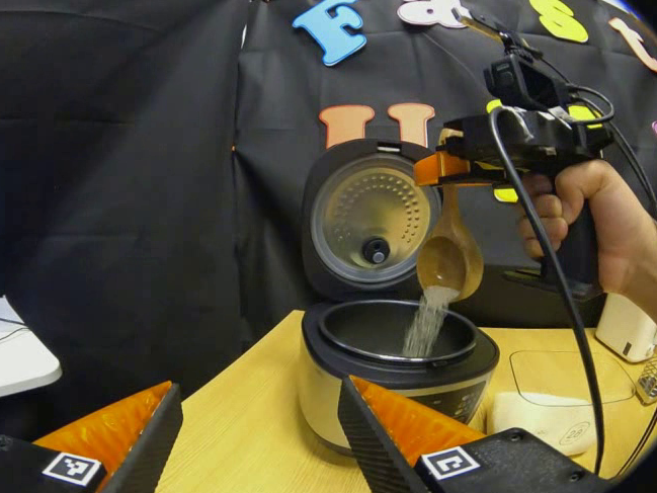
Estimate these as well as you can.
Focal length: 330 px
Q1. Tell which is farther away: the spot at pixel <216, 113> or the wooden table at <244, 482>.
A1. spot at pixel <216, 113>

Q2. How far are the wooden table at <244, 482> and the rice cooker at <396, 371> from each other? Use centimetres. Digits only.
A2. 19.5

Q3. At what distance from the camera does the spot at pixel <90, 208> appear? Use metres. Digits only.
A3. 0.631

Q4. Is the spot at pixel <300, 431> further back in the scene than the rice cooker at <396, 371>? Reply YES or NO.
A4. YES

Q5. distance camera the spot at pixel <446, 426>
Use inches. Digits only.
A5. 3.7

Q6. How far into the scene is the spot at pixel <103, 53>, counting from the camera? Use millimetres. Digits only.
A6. 536

